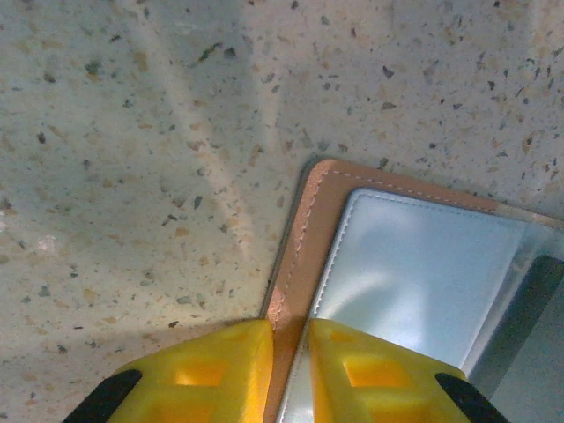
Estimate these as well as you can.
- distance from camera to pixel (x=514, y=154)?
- 10 centimeters.
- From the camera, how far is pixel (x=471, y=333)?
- 11 centimeters.
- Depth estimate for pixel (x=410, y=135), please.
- 9 centimeters.
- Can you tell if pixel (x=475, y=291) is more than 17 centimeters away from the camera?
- No.
